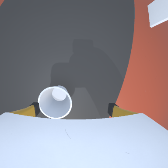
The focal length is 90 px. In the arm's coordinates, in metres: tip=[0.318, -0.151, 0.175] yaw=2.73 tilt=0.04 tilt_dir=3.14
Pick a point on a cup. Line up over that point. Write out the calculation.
Cup: at (55, 102)
Going straight down, the gripper lands at: (72, 92)
Gap right in the image ≈ -0.044 m
Gap up in the image ≈ -0.025 m
Image right, in the arm's axes = (cos(yaw), sin(yaw)) = (cos(2.73), sin(2.73)) = (-0.916, 0.400)
Image up, in the arm's axes = (-sin(yaw), cos(yaw)) = (-0.400, -0.916)
Move = gap right · image right + gap up · image up = -0.044 · (-0.916, 0.400) + (-0.025) · (-0.400, -0.916) = (0.050, 0.005) m
New position = tip + move = (0.318, -0.151) + (0.050, 0.005) = (0.368, -0.146) m
Length of the move = √(0.050² + 0.005²) = 0.050 m
Lined up to begin with (within 0.02 m)? 0.050 ≥ 0.02, so no
